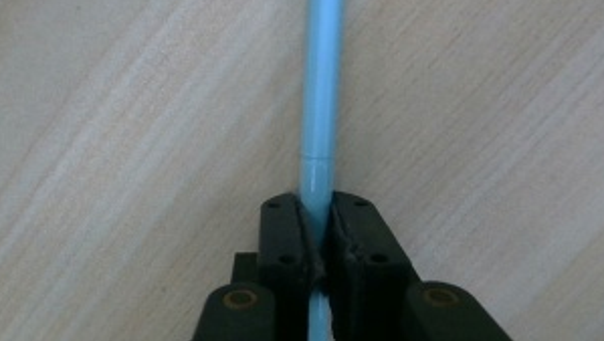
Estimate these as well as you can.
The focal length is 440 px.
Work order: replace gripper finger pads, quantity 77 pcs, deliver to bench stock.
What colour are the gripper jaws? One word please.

Black

Give me the depth of the pale blue straw at pixel [322, 77]. Answer in centimeters. Tell me briefly.

Maybe 10.3cm.

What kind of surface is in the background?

It's a pale surface with a diagonal wood grain.

How far does the spot at [435, 198] lie from the point of view of this shot, in centimeters? Answer in a sentence.

The spot at [435, 198] sits about 11.3cm away.

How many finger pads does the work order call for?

The work order calls for 77 pcs.

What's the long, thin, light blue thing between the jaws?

A slim light blue rod, like a pen or straw

